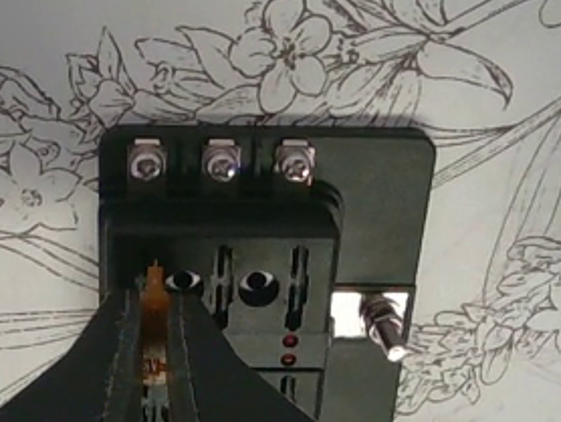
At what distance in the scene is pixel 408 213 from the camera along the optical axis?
0.177 m

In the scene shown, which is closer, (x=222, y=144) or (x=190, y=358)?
(x=190, y=358)

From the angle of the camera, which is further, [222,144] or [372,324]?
[372,324]

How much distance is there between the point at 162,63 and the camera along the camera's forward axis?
6.28 inches

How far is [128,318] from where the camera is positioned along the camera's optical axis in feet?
0.407

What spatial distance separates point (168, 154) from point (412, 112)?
53 millimetres

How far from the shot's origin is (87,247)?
0.568 ft

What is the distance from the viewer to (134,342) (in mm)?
116

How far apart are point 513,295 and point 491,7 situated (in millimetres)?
69

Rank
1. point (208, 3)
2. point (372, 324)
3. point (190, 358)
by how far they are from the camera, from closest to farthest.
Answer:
1. point (190, 358)
2. point (208, 3)
3. point (372, 324)

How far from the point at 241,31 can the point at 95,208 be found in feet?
0.161

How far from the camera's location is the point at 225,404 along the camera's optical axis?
0.293 feet

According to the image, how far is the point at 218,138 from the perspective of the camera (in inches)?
6.37

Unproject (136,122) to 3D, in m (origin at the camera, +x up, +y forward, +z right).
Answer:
(0.019, 0.164, -0.030)

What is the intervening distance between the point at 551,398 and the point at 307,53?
0.364ft

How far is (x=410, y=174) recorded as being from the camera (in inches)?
6.83

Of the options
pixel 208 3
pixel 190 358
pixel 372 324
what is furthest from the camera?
pixel 372 324

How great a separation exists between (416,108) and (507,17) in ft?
0.082

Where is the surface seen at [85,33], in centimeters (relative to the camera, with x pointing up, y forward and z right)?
(3.6, 15.5, -3.9)

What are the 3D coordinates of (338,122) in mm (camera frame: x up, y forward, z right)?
(19, 171, 12)

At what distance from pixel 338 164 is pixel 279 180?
13mm

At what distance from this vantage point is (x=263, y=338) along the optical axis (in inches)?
6.53

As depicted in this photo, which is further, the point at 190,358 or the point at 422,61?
the point at 422,61
